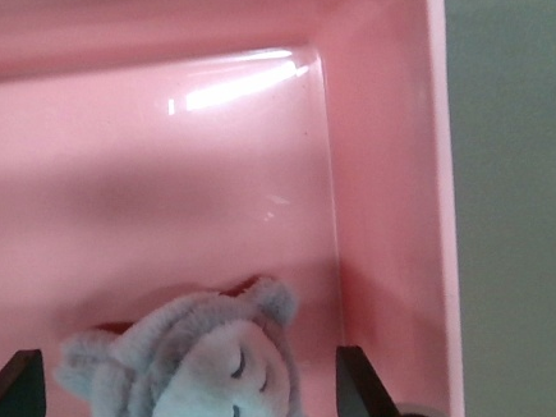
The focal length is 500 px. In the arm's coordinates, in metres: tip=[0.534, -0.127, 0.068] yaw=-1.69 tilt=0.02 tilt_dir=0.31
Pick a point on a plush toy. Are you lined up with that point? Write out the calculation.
Plush toy: at (192, 393)
Where the gripper would land: (193, 333)
Error right in the picture: about 0.001 m
Error up in the picture: about -0.014 m
Picture right, in the arm's axes = (cos(yaw), sin(yaw)) = (cos(-1.69), sin(-1.69)) = (-0.119, -0.993)
Picture up, in the arm's axes = (-sin(yaw), cos(yaw)) = (0.993, -0.119)
Move = error right * picture right + error up * picture up = 0.001 * (-0.119, -0.993) + (-0.014) * (0.993, -0.119) = (-0.014, 0.001) m
New position = tip + move = (0.534, -0.127) + (-0.014, 0.001) = (0.520, -0.126) m
Distance to move = sqrt((-0.014)^2 + 0.001^2) = 0.014 m
Lined up (within 0.02 m)? 0.014 < 0.02, so yes
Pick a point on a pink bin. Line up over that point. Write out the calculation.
Pink bin: at (54, 152)
Where the gripper would land: (193, 333)
Error right in the picture: about -0.064 m
Error up in the picture: about 0.066 m
Picture right, in the arm's axes = (cos(yaw), sin(yaw)) = (cos(-1.69), sin(-1.69)) = (-0.119, -0.993)
Picture up, in the arm's axes = (-sin(yaw), cos(yaw)) = (0.993, -0.119)
Move = error right * picture right + error up * picture up = -0.064 * (-0.119, -0.993) + 0.066 * (0.993, -0.119) = (0.073, 0.056) m
New position = tip + move = (0.534, -0.127) + (0.073, 0.056) = (0.607, -0.071) m
Distance to move = sqrt(0.073^2 + 0.056^2) = 0.092 m
Lined up already (within 0.02 m)? 0.092 >= 0.02, so no
